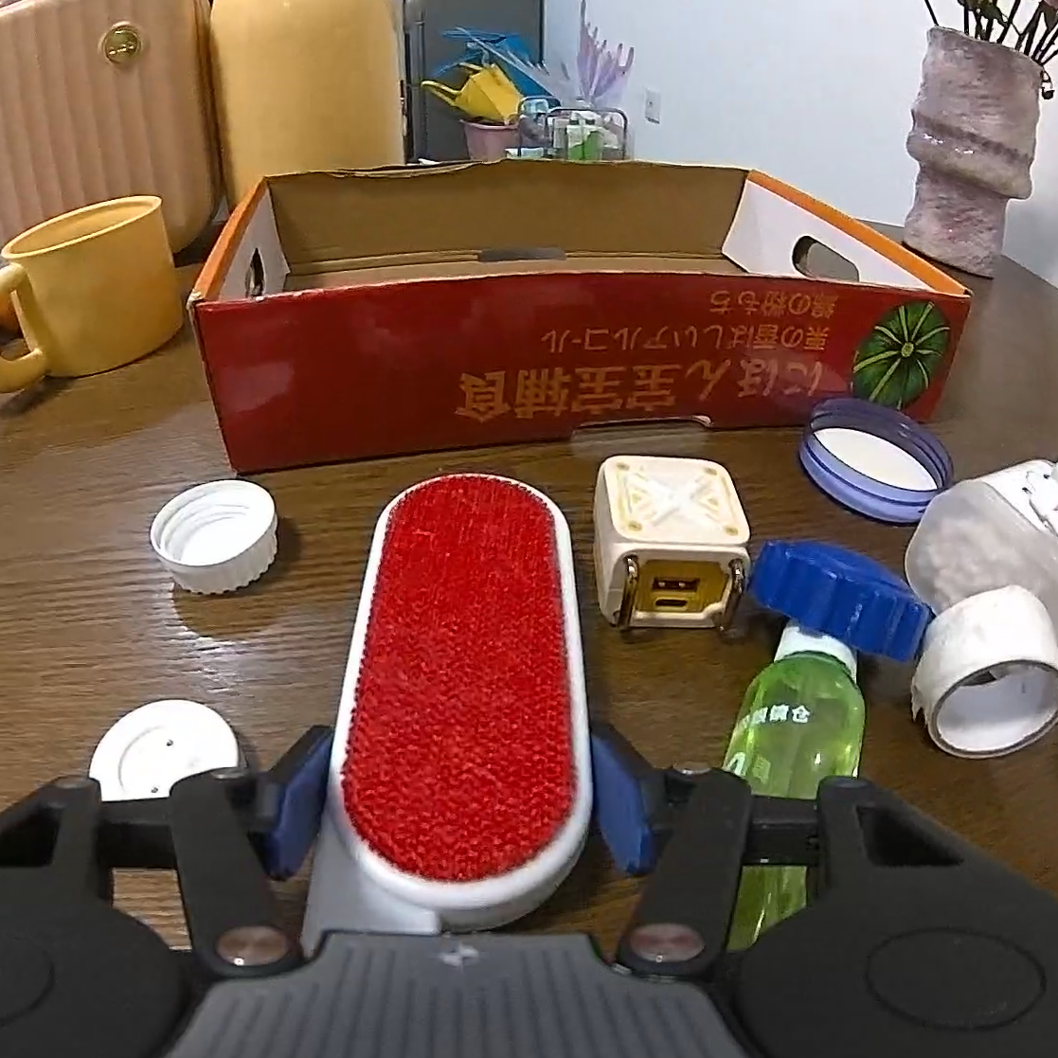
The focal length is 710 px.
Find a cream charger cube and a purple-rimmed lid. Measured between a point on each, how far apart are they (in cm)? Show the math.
Cream charger cube: pixel (670, 540), depth ≈ 18.0 cm
Purple-rimmed lid: pixel (872, 456), depth ≈ 26.2 cm
Difference across the image ≈ 12.5 cm
Depth difference = 26.2 − 18.0 = 8.2 cm
Distance = √(difference across the image² + depth difference²) = √(12.5² + 8.2²) = 14.9 cm
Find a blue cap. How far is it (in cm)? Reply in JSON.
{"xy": [833, 597], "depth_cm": 15.9}
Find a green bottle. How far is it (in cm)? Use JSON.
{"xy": [796, 720], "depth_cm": 14.2}
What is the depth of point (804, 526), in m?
0.234
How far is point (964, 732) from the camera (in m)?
0.159
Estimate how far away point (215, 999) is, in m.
0.050
